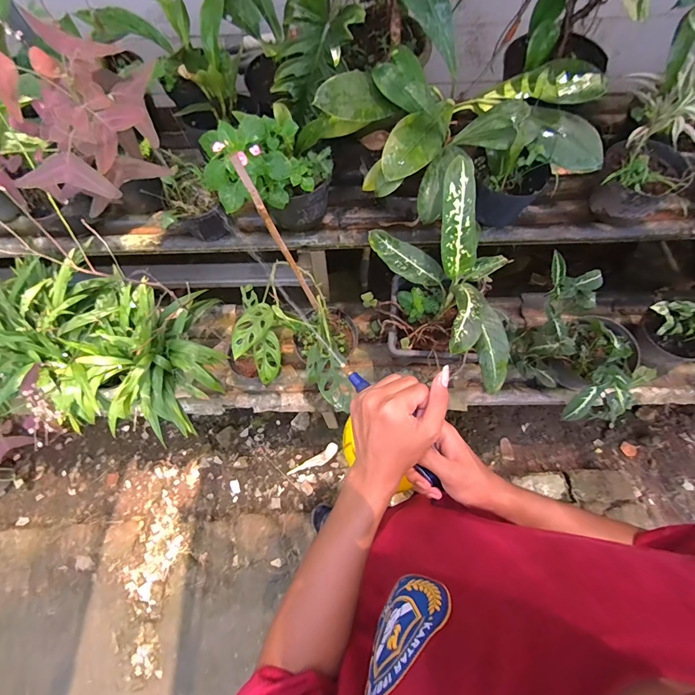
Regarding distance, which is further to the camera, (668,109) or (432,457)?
(668,109)

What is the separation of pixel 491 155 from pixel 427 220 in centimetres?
27.5

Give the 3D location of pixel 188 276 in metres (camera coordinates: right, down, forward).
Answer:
(-0.556, -0.248, 1.311)

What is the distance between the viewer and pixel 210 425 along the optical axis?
156.8cm

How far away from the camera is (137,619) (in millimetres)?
1318

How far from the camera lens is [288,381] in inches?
44.53

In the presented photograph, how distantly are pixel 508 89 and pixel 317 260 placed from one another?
1.950 ft

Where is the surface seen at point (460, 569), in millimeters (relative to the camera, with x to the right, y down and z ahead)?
(91, 179, 302)

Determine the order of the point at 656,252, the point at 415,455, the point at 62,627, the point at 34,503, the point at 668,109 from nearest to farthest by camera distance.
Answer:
the point at 415,455
the point at 668,109
the point at 62,627
the point at 34,503
the point at 656,252

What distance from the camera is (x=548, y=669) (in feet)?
0.607

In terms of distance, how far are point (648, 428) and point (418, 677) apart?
5.598 feet

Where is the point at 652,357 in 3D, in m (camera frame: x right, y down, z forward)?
(0.836, 0.027, 1.027)

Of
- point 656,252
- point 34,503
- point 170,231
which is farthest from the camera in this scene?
point 656,252

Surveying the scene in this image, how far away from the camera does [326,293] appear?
3.879ft

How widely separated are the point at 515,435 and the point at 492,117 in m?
1.191

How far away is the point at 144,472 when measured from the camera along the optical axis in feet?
4.983

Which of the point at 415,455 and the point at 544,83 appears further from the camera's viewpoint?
the point at 544,83

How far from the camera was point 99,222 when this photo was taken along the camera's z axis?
1.002m

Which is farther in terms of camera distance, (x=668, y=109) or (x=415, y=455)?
(x=668, y=109)

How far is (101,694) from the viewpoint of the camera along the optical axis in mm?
1229

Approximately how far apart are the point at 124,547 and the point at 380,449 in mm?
1517

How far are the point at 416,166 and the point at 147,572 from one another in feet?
5.276

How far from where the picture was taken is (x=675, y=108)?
0.735m
